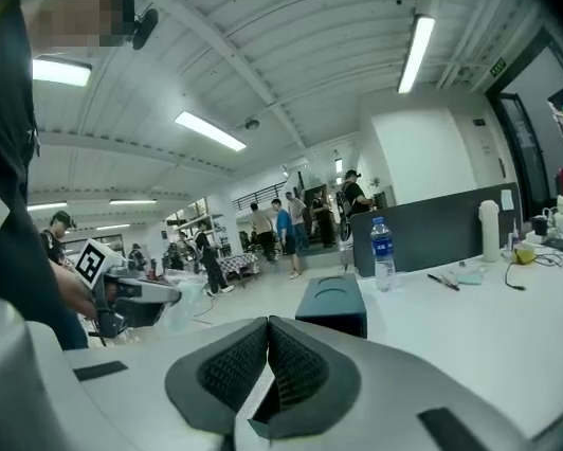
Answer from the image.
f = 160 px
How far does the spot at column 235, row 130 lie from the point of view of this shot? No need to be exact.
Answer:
I'd estimate 2.5 metres.
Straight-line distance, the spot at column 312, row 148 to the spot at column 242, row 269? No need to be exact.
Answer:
Just about 3.2 metres.
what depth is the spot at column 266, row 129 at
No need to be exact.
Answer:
Its depth is about 2.7 metres.
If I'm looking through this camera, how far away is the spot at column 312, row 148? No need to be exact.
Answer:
About 3.5 metres.
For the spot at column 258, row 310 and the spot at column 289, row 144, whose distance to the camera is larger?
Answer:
The spot at column 289, row 144 lies farther out.
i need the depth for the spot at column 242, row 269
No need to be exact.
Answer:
Depth: 3.5 metres.
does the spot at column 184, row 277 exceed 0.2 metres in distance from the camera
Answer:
yes
